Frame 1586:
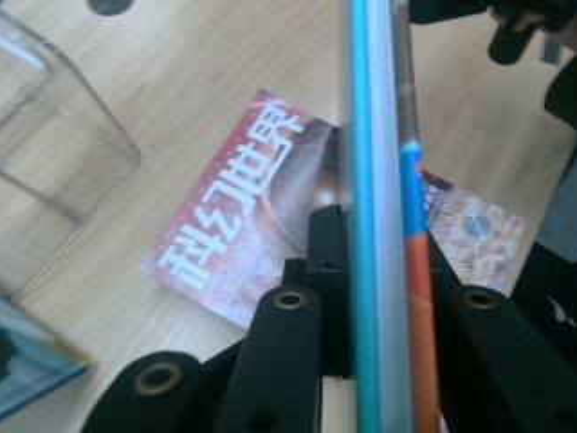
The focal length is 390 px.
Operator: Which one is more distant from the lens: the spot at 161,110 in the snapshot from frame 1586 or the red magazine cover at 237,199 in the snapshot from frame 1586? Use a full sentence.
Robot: Between the spot at 161,110 in the snapshot from frame 1586 and the red magazine cover at 237,199 in the snapshot from frame 1586, the more distant from the lens is the spot at 161,110 in the snapshot from frame 1586.
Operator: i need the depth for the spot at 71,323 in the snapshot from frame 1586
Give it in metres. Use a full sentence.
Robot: The distance between the lens and the spot at 71,323 in the snapshot from frame 1586 is 0.338 m.
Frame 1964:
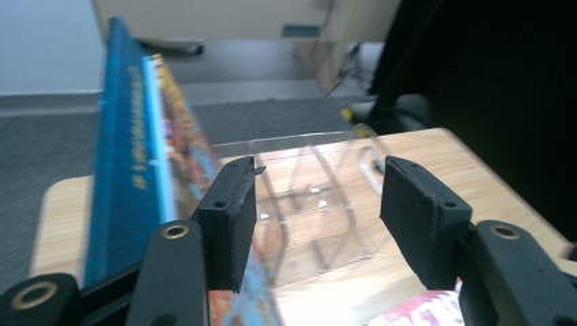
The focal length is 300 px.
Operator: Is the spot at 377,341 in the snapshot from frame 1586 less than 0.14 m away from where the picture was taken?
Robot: yes
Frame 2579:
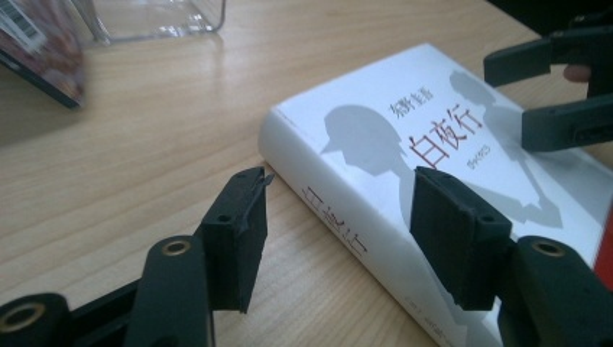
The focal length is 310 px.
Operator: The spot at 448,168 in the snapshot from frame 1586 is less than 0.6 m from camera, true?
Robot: yes
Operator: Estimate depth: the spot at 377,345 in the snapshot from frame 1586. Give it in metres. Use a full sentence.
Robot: The distance between the camera and the spot at 377,345 in the snapshot from frame 1586 comes out to 0.060 m.
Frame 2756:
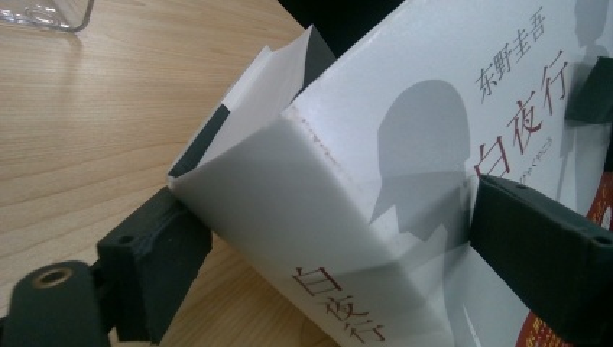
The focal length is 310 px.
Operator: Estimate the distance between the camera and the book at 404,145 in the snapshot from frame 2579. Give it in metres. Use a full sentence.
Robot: Looking through the camera, the book at 404,145 in the snapshot from frame 2579 is about 0.146 m away.
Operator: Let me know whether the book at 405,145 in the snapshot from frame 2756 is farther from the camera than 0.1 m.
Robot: no
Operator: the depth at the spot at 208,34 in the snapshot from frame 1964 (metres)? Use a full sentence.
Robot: The camera sees the spot at 208,34 in the snapshot from frame 1964 at a depth of 1.387 m.
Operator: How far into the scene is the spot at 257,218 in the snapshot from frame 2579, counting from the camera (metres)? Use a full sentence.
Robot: The distance between the camera and the spot at 257,218 in the snapshot from frame 2579 comes out to 0.086 m.
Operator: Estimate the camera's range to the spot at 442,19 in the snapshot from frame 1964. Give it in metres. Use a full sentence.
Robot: From where the picture was taken, the spot at 442,19 in the snapshot from frame 1964 is about 1.356 m away.
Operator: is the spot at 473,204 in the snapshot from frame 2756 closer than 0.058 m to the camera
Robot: no
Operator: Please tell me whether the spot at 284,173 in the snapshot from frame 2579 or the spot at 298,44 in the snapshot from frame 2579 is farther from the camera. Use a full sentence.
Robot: Comparing the spot at 284,173 in the snapshot from frame 2579 with the spot at 298,44 in the snapshot from frame 2579, the object at greater depth is the spot at 298,44 in the snapshot from frame 2579.
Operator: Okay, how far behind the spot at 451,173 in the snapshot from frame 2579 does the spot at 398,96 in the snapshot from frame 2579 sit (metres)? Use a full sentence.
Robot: The depth of the spot at 398,96 in the snapshot from frame 2579 exceeds that of the spot at 451,173 in the snapshot from frame 2579 by 0.030 m.
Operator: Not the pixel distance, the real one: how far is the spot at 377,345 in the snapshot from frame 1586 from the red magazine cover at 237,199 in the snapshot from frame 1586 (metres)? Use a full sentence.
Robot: The spot at 377,345 in the snapshot from frame 1586 and the red magazine cover at 237,199 in the snapshot from frame 1586 are 0.273 m apart.
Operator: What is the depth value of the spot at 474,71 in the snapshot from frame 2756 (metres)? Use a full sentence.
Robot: The camera depth at the spot at 474,71 in the snapshot from frame 2756 is 0.089 m.
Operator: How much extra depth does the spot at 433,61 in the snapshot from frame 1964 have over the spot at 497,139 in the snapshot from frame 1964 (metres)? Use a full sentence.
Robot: The camera's distance to the spot at 433,61 in the snapshot from frame 1964 is greater than its distance to the spot at 497,139 in the snapshot from frame 1964 by 0.202 m.
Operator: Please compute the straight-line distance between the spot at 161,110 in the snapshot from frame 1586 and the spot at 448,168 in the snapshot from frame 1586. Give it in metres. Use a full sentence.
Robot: The 3D distance between the spot at 161,110 in the snapshot from frame 1586 and the spot at 448,168 in the snapshot from frame 1586 comes to 0.294 m.
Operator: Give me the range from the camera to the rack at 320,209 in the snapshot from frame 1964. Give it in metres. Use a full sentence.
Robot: Looking through the camera, the rack at 320,209 in the snapshot from frame 1964 is about 0.475 m away.
